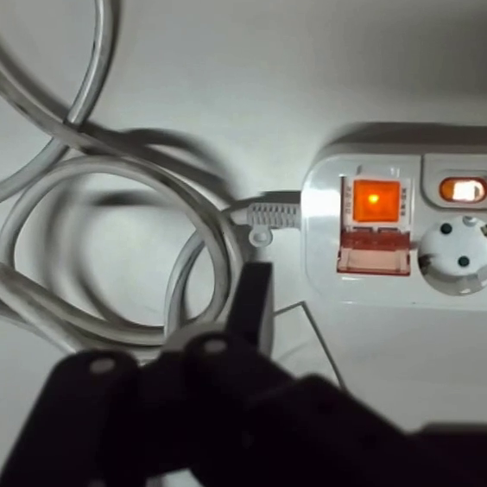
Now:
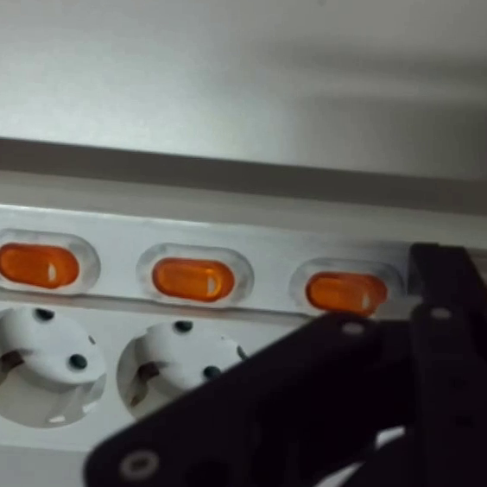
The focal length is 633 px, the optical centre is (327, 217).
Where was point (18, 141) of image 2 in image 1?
out of view
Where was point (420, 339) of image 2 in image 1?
on the gripper
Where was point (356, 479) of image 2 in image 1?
on the gripper
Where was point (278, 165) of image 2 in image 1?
out of view
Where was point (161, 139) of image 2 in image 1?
out of view
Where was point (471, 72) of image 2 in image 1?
out of view
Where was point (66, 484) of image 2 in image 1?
on the gripper
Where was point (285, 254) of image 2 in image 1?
out of view
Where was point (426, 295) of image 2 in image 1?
on the gripper
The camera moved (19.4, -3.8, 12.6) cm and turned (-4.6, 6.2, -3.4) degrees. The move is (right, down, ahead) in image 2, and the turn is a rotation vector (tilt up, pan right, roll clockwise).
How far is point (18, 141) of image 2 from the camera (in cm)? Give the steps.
In image 1: out of view, so can't triangulate
Depth by eye ≈ 19.6 cm
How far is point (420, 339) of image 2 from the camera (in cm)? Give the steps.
In image 1: it moves with the camera, so can't triangulate
Depth by eye ≈ 11.8 cm
